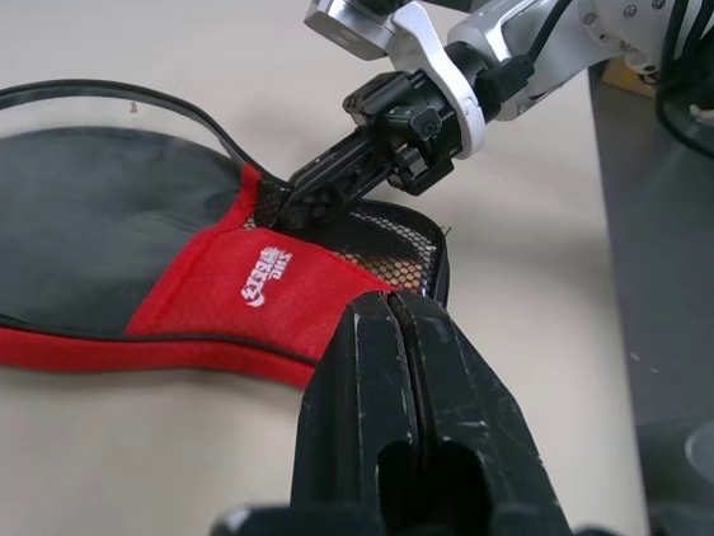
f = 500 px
Question: Which is nearer to the camera, would you say: point <208, 509> or point <663, 46>?
Answer: point <208, 509>

Question: For this image, is the red panel @ <258, 291> less than 13cm away from the camera? (Y/N)
Answer: N

Question: In the actual world, the red panel @ <258, 291> is how far from point <581, 18>, in centimetres?
Answer: 20.5cm

Question: Range to point <395, 59>, in centimetres?
Answer: 24.5cm

Question: From where this photo was taken, how far away is point <167, 353>, in centimetres?
Answer: 20.0cm

Question: Are the camera and point <316, 291> separated by more than 10cm? (Y/N)
Answer: Y

Question: How far is point <581, 18> from me, looking through this camera, in centimetres?
Answer: 24.5cm

Question: Estimate the camera's range to point <197, 305>. I need it in centimetres.
Answer: 21.6cm

